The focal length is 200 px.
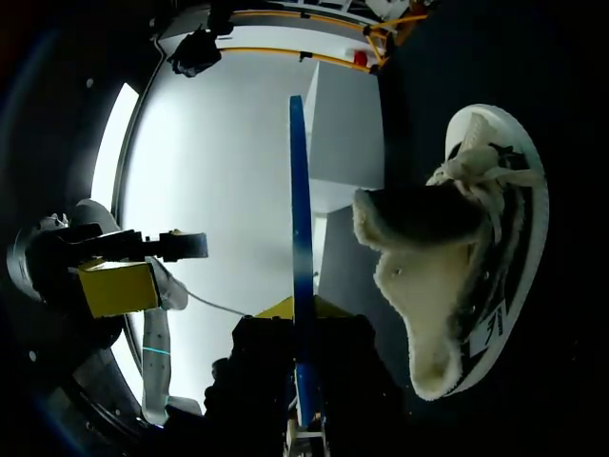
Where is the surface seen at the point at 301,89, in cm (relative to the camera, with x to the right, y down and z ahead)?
(-4.4, -124.0, 152.5)

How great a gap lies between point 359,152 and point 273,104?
5.044ft

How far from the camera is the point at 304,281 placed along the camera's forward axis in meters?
0.082

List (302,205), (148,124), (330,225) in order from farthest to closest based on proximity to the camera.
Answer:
(148,124)
(330,225)
(302,205)

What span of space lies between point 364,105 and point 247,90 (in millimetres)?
1616

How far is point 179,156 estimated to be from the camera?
4.594 ft

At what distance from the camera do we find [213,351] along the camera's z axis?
1397 mm

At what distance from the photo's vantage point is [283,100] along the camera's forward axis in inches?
59.35

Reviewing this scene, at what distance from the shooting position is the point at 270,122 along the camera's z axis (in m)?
1.505

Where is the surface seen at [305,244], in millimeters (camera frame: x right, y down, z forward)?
(0, 7, 83)

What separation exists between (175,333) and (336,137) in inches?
76.71

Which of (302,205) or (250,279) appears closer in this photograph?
(302,205)

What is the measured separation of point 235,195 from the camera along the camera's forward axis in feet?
4.883

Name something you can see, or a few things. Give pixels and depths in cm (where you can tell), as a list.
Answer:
- sneaker [467,248]
- edge-on insole [300,238]: 8.3 cm

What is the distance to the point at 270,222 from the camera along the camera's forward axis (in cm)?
153.9

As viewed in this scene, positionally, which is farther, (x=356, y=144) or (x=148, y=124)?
(x=148, y=124)

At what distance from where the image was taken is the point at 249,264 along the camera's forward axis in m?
1.525

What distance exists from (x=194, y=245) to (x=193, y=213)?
1.528 m
